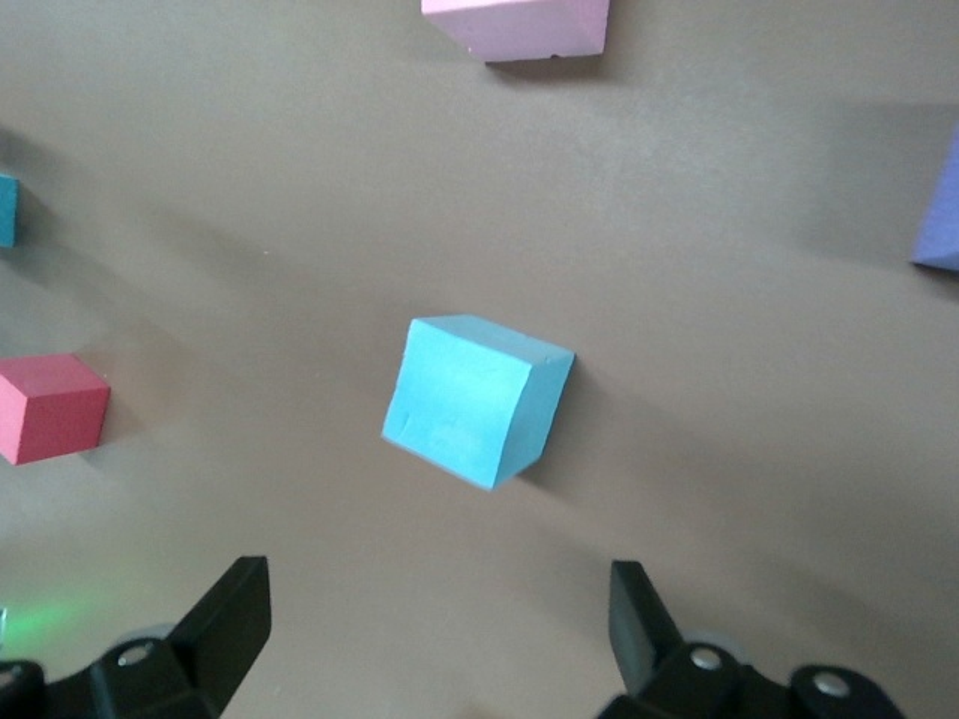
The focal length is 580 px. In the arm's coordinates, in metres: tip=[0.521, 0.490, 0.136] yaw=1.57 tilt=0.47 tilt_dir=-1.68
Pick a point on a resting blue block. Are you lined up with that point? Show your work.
Resting blue block: pixel (477, 393)
Spot straight below the gripper: (590, 459)
Offset right in the picture: about -0.032 m
Offset up in the picture: about 0.040 m
Picture right, in the arm's axes = (cos(yaw), sin(yaw)) = (cos(1.57), sin(1.57)) = (0.001, 1.000)
Picture up, in the arm's axes = (-sin(yaw), cos(yaw)) = (-1.000, 0.001)
Move = offset right * picture right + offset up * picture up = -0.032 * (0.001, 1.000) + 0.040 * (-1.000, 0.001) = (-0.040, -0.032) m
New position = tip + move = (0.521, 0.490) + (-0.040, -0.032) = (0.481, 0.458) m
Distance to move = sqrt((-0.040)^2 + (-0.032)^2) = 0.051 m
Lined up (within 0.02 m)? 0.051 >= 0.02, so no
